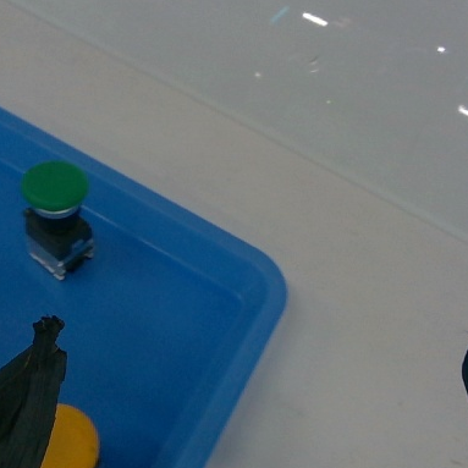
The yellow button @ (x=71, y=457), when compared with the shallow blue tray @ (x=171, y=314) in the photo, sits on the left.
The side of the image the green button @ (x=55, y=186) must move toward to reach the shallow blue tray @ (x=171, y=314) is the right.
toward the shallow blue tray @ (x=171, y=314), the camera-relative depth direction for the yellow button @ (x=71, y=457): farther
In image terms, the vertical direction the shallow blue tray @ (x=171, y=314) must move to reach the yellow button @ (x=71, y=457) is down.
